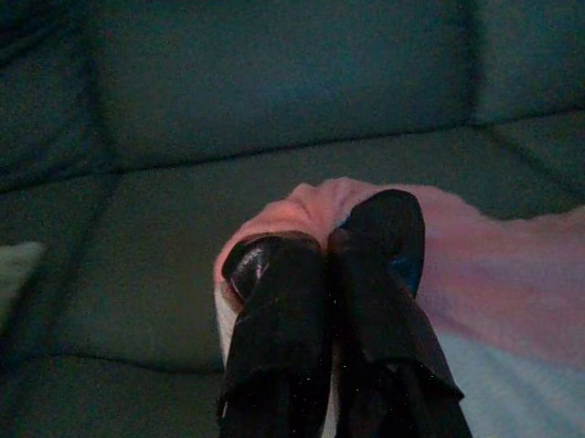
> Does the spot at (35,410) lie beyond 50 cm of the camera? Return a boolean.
false
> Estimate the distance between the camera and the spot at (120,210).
around 43.5 cm
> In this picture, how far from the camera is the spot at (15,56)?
around 45.1 cm
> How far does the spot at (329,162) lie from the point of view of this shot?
around 45.6 cm
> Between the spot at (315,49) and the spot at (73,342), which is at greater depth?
the spot at (315,49)
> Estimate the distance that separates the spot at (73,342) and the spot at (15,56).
around 37.2 cm
